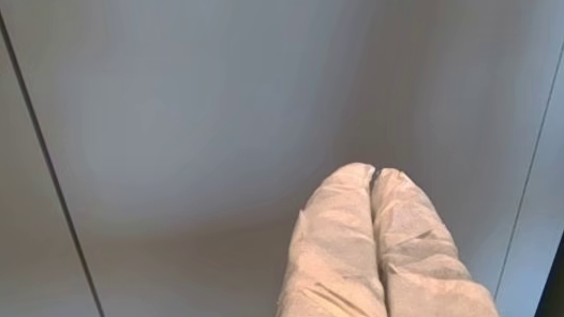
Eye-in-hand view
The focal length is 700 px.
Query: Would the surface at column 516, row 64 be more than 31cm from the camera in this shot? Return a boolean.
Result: True
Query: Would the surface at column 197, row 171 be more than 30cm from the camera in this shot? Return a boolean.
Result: True
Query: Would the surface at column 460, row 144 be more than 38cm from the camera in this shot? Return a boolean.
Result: True
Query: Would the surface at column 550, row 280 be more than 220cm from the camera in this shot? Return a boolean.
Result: False
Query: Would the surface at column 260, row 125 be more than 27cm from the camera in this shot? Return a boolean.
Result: True
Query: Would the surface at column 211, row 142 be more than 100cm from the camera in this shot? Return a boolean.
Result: False
